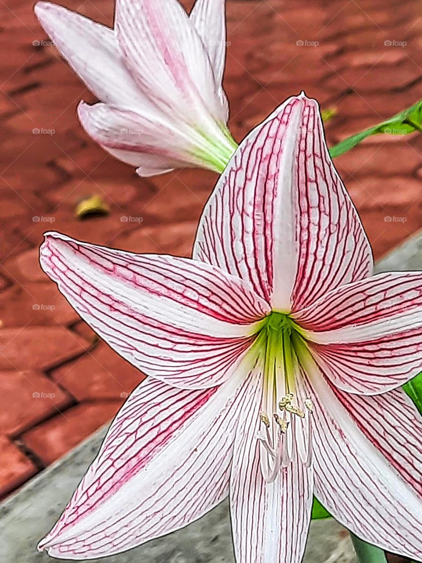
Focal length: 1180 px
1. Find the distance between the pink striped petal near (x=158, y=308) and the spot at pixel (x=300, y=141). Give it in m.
0.073m.
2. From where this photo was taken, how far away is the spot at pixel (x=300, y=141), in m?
0.367m.
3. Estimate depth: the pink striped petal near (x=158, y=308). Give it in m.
0.390m.
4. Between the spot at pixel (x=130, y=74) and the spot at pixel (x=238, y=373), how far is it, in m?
0.136m.
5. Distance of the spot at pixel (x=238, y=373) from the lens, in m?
0.422m.
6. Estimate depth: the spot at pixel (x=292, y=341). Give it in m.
0.429m.
